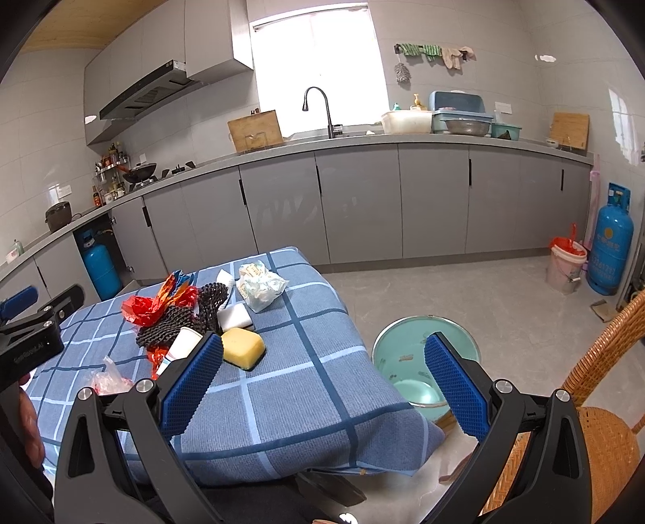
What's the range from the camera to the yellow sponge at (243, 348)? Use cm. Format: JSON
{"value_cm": 32.5}
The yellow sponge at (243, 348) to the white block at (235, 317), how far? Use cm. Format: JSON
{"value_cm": 8.9}
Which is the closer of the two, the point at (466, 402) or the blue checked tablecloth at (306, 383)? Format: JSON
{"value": "point at (466, 402)"}
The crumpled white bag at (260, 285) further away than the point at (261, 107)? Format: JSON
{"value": false}
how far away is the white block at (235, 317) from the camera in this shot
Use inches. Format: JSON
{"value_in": 15.8}
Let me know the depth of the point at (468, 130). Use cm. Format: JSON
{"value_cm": 106.7}
